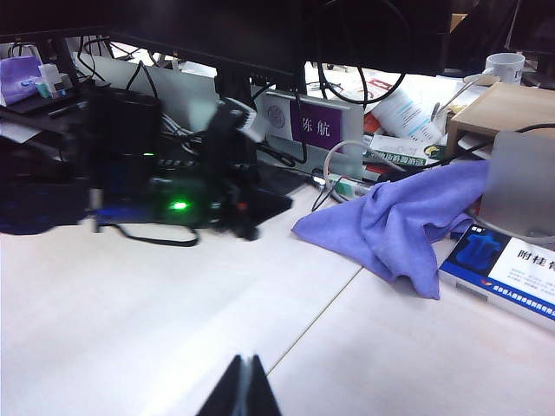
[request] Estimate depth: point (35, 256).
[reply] Maybe 654 mm.
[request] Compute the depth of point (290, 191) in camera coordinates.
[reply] Roughly 737 mm.
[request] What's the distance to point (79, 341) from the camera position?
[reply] Looks like 499 mm.
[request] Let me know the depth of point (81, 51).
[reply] I'd estimate 1026 mm.
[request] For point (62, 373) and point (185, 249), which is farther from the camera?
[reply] It would be point (185, 249).
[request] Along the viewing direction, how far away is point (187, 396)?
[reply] Depth: 424 mm.
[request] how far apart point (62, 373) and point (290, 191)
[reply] Around 446 mm.
